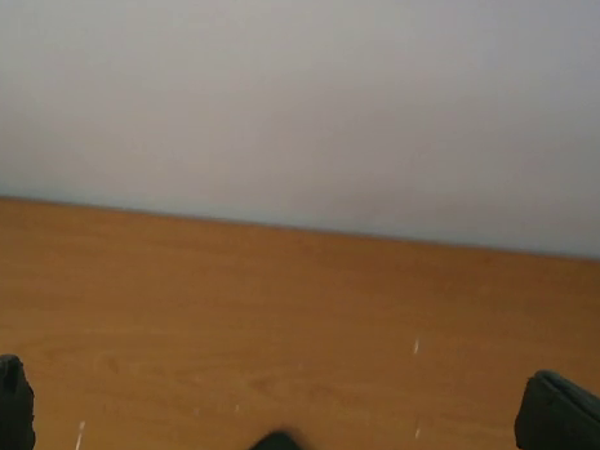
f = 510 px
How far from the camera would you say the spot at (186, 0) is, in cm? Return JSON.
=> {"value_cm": 41.9}
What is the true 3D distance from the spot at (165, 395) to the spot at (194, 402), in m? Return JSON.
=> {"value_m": 0.028}
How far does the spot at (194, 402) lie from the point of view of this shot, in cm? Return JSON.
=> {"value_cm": 44.6}
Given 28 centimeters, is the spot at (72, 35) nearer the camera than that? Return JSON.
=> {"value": false}
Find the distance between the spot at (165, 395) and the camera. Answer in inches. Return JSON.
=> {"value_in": 17.8}
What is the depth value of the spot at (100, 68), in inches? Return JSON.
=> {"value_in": 19.1}
